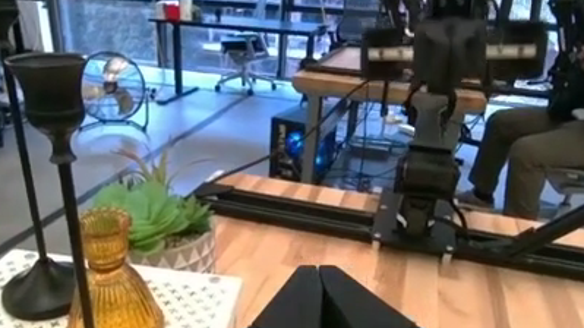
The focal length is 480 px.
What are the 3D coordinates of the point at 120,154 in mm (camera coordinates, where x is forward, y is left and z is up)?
(3104, 1131, 60)

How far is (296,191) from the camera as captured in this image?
3.048 ft

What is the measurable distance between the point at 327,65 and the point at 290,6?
8.058 feet

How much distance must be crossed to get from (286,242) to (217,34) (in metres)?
4.383

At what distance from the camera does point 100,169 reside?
3.087m

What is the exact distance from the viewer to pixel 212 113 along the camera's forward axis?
4.328m

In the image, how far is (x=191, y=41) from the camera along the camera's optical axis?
193.02 inches

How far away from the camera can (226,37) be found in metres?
4.774

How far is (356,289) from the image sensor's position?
91 mm

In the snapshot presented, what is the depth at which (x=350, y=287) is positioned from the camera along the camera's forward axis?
0.092m

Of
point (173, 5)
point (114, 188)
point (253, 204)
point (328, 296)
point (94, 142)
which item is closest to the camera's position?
point (328, 296)

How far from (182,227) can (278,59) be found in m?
4.403

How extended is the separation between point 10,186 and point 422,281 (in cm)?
282.4

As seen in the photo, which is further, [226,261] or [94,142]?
[94,142]

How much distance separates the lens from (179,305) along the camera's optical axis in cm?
36.9

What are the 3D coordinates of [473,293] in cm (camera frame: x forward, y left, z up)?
(64.3, -24.9, -17.8)

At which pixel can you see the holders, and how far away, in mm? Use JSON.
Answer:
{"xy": [116, 292], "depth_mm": 312}
